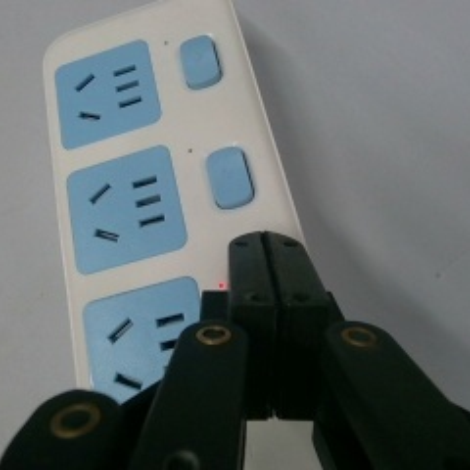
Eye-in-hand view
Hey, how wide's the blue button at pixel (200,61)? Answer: 11 mm
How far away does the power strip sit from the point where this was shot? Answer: 125 mm
